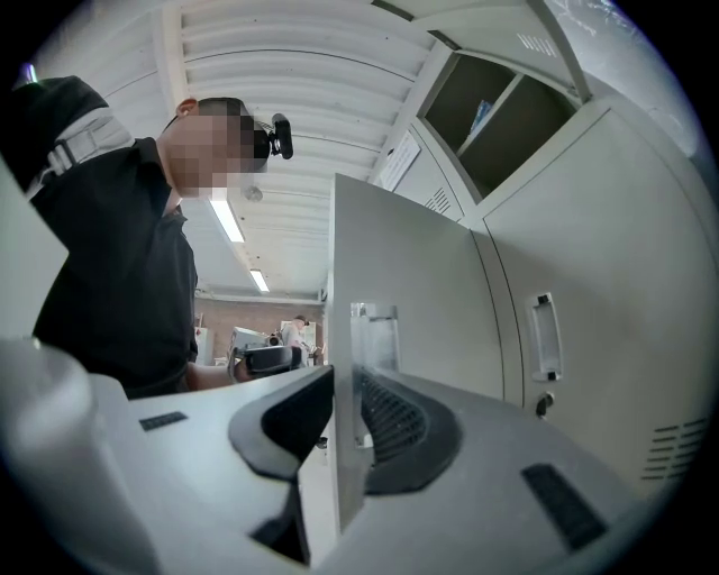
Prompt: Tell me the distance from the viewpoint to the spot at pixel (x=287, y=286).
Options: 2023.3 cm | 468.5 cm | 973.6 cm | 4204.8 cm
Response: 468.5 cm

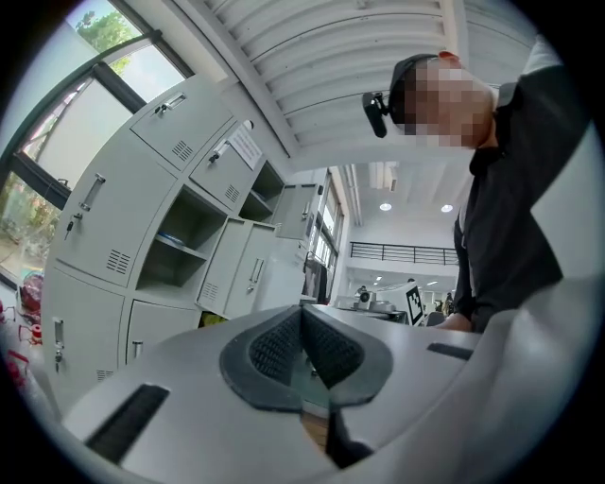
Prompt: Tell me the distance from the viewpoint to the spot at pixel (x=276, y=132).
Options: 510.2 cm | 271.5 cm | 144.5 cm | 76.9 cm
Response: 144.5 cm

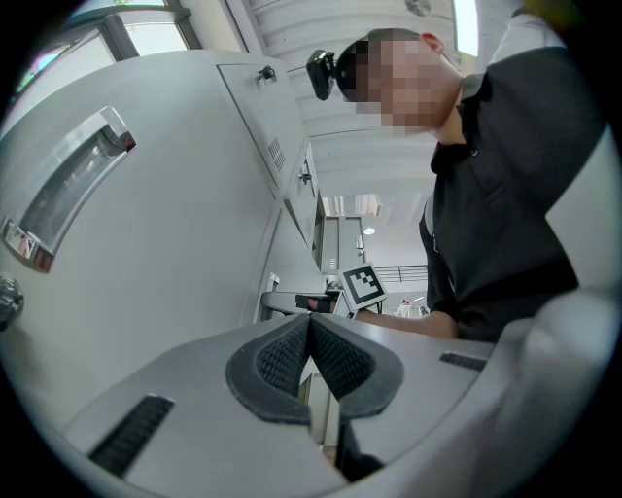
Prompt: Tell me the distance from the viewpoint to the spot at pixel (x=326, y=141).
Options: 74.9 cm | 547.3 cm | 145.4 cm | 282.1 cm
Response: 145.4 cm

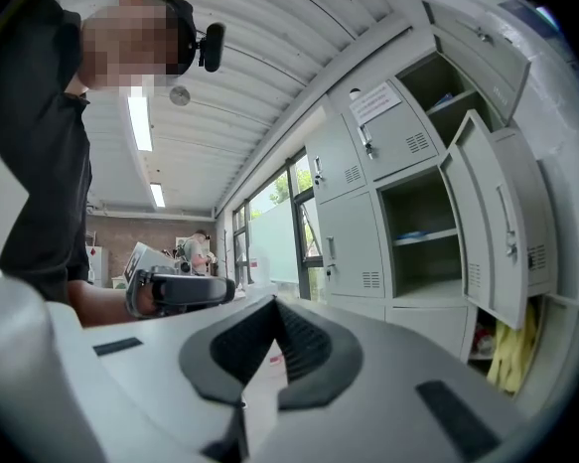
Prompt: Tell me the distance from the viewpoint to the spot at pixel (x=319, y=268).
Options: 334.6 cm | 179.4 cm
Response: 179.4 cm

